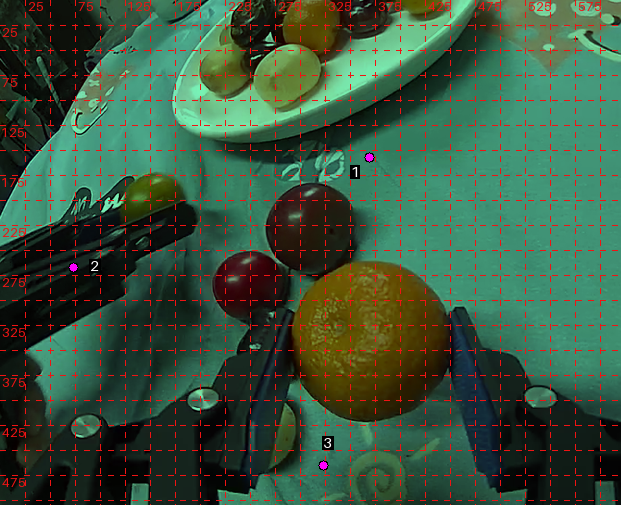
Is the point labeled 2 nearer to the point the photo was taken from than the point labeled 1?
yes
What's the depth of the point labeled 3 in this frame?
0.147 meters
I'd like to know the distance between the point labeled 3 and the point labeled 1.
0.153 meters
